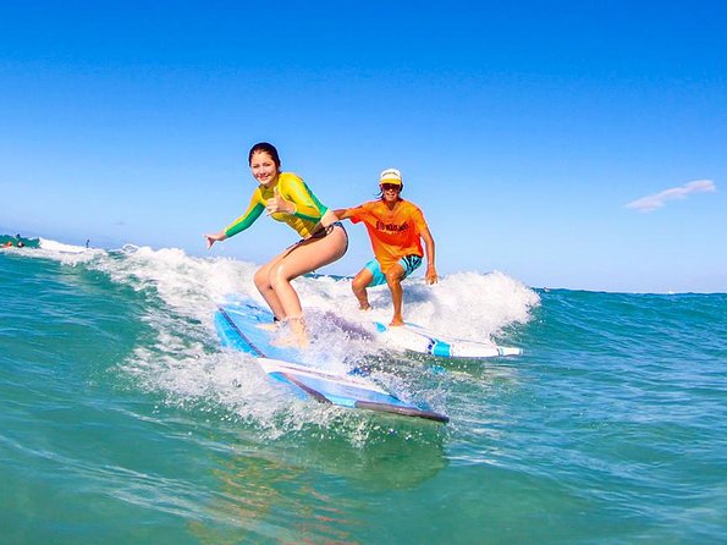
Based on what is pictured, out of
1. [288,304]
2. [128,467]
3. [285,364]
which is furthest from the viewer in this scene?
[288,304]

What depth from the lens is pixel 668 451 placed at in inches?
161

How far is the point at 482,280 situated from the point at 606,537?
1120 centimetres

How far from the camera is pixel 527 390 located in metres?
5.94

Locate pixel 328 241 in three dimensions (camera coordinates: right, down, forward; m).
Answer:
(-0.35, -0.31, 5.86)

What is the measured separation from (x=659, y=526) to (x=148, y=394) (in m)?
3.53

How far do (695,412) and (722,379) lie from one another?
2.25 meters

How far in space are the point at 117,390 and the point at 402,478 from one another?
243 centimetres

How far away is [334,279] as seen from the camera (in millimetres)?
14762

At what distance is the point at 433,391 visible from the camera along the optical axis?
575 centimetres

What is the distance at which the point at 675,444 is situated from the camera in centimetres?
425

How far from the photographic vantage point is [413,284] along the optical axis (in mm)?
11955

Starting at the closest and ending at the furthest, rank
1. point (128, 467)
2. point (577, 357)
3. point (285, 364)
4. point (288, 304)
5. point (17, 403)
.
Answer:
point (128, 467)
point (17, 403)
point (285, 364)
point (288, 304)
point (577, 357)

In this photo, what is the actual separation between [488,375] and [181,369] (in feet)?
11.0

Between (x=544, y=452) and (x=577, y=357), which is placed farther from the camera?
(x=577, y=357)

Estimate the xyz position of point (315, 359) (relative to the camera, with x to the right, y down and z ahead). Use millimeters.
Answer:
(-418, 768, 5143)

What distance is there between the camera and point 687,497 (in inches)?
129

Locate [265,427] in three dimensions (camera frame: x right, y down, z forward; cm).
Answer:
(-68, 107, 407)

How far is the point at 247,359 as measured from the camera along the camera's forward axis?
214 inches

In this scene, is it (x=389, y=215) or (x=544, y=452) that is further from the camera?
(x=389, y=215)

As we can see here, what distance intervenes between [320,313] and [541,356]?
3269 mm

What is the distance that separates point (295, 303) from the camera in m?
5.67

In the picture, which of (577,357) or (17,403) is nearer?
(17,403)
